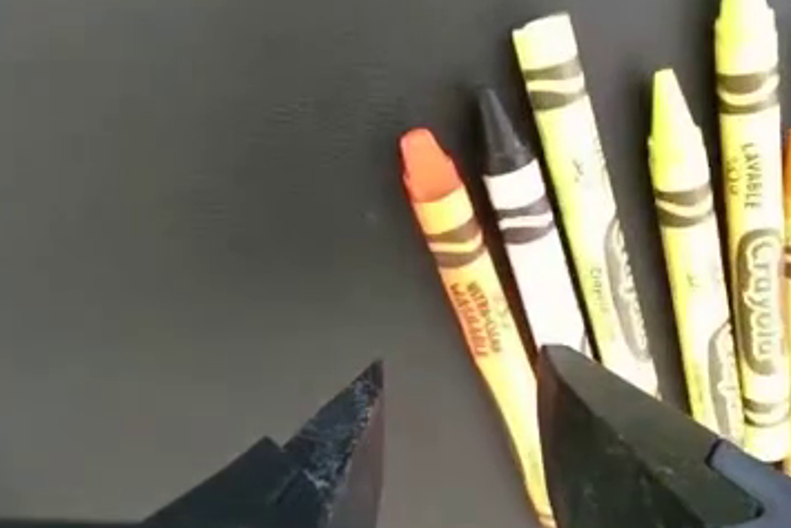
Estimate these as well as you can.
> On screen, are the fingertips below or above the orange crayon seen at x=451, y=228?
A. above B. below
B
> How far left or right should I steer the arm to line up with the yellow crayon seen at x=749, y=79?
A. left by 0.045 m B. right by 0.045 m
B
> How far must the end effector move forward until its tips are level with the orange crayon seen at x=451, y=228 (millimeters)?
5 mm
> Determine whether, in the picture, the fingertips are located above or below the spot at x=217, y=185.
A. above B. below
B
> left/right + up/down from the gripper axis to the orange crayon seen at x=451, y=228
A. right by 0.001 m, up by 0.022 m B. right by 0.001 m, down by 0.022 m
A
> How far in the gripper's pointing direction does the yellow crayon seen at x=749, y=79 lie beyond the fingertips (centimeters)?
1.2 cm
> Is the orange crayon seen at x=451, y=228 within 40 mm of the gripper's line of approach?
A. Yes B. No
A
